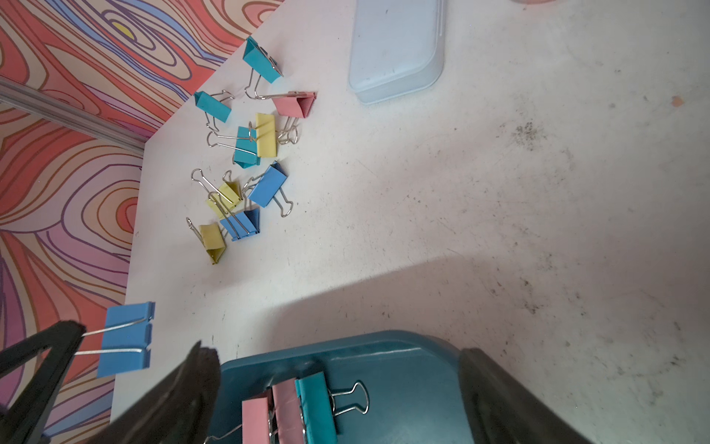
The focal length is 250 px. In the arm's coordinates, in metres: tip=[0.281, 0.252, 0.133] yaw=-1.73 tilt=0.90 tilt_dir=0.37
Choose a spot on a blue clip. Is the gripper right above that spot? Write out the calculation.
Blue clip: pixel (262, 63)
Spot straight below the gripper: (430, 330)
Gap right in the image ≈ -0.196 m
Gap up in the image ≈ 0.323 m
Image right, in the arm's axes = (cos(yaw), sin(yaw)) = (cos(-1.73), sin(-1.73)) = (-0.159, -0.987)
Image up, in the arm's axes = (-sin(yaw), cos(yaw)) = (0.987, -0.159)
Move = gap right * image right + gap up * image up = -0.196 * (-0.159, -0.987) + 0.323 * (0.987, -0.159) = (0.350, 0.142) m
Goal = tip + move = (0.281, 0.252) + (0.350, 0.142) = (0.631, 0.394) m
Distance to move = sqrt(0.350^2 + 0.142^2) = 0.378 m
Lined up (within 0.02 m)? 0.378 >= 0.02, so no
